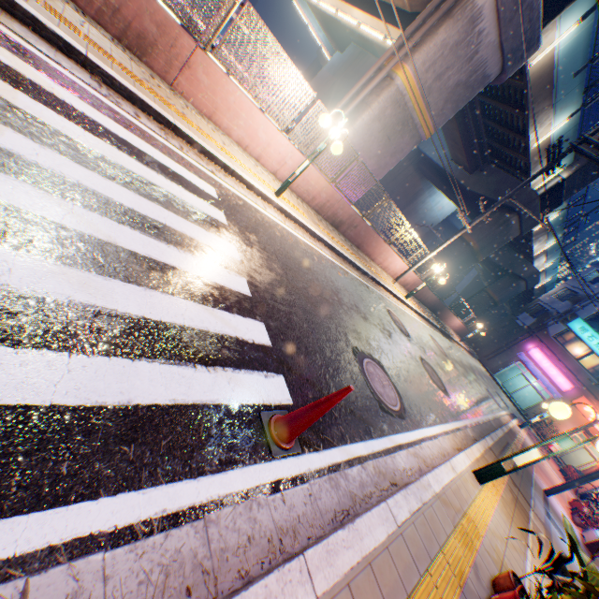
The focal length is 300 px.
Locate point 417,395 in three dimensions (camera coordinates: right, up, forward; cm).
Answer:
(271, -219, 685)

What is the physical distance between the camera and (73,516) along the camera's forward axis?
4.55 feet

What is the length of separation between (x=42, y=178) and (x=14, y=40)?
2.53 metres

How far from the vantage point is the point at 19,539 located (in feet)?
4.01

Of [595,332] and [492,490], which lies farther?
[595,332]

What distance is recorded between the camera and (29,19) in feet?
12.5

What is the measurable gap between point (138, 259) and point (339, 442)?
282 cm

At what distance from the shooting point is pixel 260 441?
2.51 meters

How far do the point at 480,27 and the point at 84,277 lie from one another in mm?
13221

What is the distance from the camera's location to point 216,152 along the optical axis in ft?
20.2

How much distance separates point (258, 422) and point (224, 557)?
99 centimetres

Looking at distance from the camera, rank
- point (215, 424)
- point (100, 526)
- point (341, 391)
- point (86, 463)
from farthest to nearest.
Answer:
1. point (341, 391)
2. point (215, 424)
3. point (86, 463)
4. point (100, 526)

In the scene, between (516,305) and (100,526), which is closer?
(100,526)

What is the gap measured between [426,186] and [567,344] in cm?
2150

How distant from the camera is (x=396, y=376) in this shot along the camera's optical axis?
6.51 metres

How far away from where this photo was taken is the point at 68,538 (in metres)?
1.33

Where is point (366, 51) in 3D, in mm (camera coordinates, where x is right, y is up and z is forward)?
(5973, 22181, 26734)

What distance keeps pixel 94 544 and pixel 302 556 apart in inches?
47.1

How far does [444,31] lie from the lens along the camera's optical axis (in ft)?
30.2

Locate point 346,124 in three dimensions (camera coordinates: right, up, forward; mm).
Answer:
(1693, 6252, 10727)

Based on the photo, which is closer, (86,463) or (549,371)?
(86,463)

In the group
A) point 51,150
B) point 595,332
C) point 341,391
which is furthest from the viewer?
point 595,332

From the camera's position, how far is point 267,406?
2832mm
